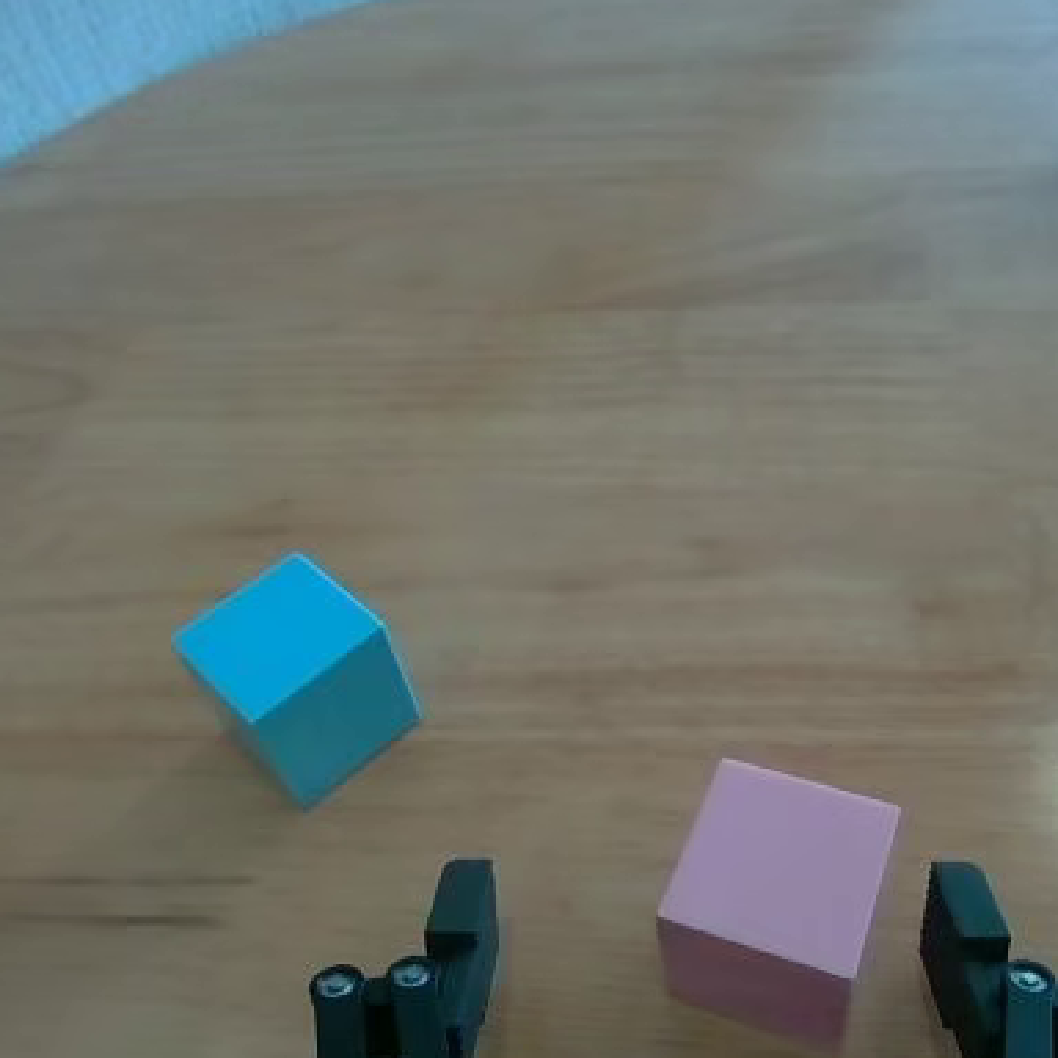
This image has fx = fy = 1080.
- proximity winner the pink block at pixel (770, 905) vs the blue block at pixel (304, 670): pink block
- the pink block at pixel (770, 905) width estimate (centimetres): 2.9
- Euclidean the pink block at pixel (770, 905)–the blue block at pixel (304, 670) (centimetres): 9.4
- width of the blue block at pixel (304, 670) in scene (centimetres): 3.2
